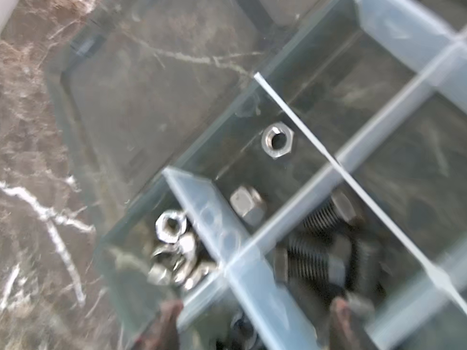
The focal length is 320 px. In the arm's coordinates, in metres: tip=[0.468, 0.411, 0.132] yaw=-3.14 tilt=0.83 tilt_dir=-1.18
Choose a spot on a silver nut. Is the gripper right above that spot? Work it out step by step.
Silver nut: at (248, 204)
Going straight down, the gripper lands at: (317, 286)
Gap right in the picture ≈ -0.041 m
Gap up in the picture ≈ 0.043 m
Picture right, in the arm's axes = (cos(yaw), sin(yaw)) = (cos(-3.14), sin(-3.14)) = (-1.000, -0.002)
Picture up, in the arm's axes = (-sin(yaw), cos(yaw)) = (0.002, -1.000)
Move = gap right × picture right + gap up × picture up = -0.041 × (-1.000, -0.002) + 0.043 × (0.002, -1.000) = (0.041, -0.043) m
New position = tip + move = (0.468, 0.411) + (0.041, -0.043) = (0.509, 0.368) m
Length of the move = √(0.041² + (-0.043)²) = 0.059 m
Lined up (within 0.02 m)? 0.059 ≥ 0.02, so no
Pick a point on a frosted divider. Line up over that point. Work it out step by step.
Frosted divider: at (283, 326)
Going straight down, the gripper lands at: (317, 286)
Gap right in the picture ≈ -0.012 m
Gap up in the picture ≈ -0.016 m
Picture right, in the arm's axes = (cos(yaw), sin(yaw)) = (cos(-3.14), sin(-3.14)) = (-1.000, -0.002)
Picture up, in the arm's axes = (-sin(yaw), cos(yaw)) = (0.002, -1.000)
Move = gap right × picture right + gap up × picture up = -0.012 × (-1.000, -0.002) + (-0.016) × (0.002, -1.000) = (0.012, 0.016) m
New position = tip + move = (0.468, 0.411) + (0.012, 0.016) = (0.480, 0.427) m
Length of the move = √(0.012² + 0.016²) = 0.02000 m
Lined up before the move (within 0.02 m)? 0.02000 ≥ 0.02, so no
